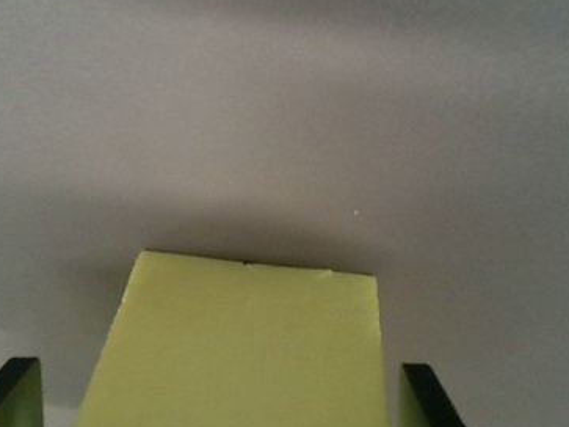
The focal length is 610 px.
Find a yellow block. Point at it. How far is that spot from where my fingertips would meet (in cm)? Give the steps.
Where the fingertips would meet: pixel (220, 395), depth ≈ 16.4 cm
Yellow block: pixel (231, 418), depth ≈ 11.9 cm
Forward = object depth - fingertip depth = 11.9 - 16.4 = -4.5 cm
Right of the fingertips ≈ 0.5 cm
Down from the fingertips ≈ -1.3 cm
Straight-line distance = √(forward² + right² + down²) = √((-4.5)² + 0.5² + (-1.3)²) = 4.7 cm
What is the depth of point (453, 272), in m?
0.158
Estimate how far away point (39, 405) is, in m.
0.151
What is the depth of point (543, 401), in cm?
18.1
